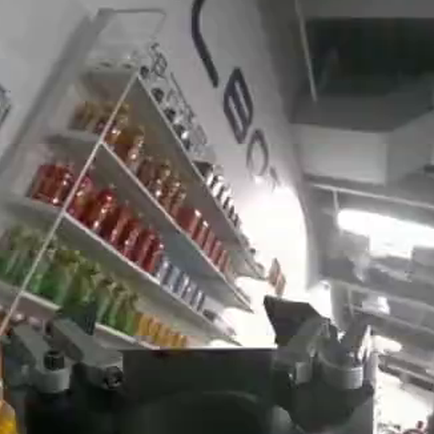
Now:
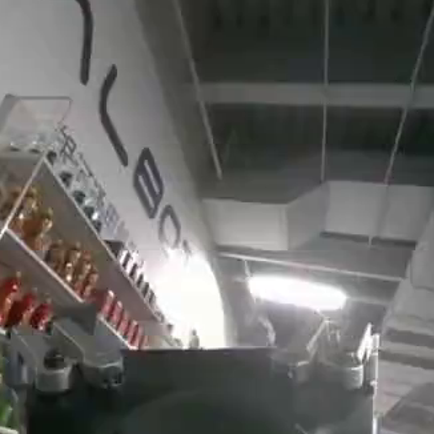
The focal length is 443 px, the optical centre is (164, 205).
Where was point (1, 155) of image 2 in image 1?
[96, 70]
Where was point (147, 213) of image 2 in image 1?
[235, 137]
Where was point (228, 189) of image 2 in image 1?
[323, 115]
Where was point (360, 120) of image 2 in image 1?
out of view
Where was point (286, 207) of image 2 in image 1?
[388, 135]
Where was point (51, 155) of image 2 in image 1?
[143, 70]
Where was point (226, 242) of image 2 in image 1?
[317, 172]
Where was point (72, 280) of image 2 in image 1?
[161, 196]
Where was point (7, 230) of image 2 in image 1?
[102, 144]
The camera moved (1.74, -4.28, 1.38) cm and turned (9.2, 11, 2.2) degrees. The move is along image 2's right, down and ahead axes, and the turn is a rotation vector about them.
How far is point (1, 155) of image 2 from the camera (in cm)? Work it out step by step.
In image 1: (96, 70)
Lens distortion: small
Without the rotation = (96, 70) rotated by (-9.2, -11, -2.2) degrees = (5, 145)
Disparity in y = 145 - 155 = -10 px
Pixels from centre = 145 - 205 = -60 px
Depth = (focal length * move down - pixels from centre * move ahead) / disparity = (443 * (-4.28) - (-60) * 1.38) / (-10) = (-1896.04 - (-82.8)) / (-10) = -1813.24 / (-10) = 181.3 cm
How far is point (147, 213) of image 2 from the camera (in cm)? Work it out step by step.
In image 1: (235, 137)
Lens distortion: small
Without the rotation = (235, 137) rotated by (-9.2, -11, -2.2) degrees = (148, 208)
Disparity in y = 208 - 213 = -5 px, too small to triangulate
Depth by eye ≈ 394.7 cm
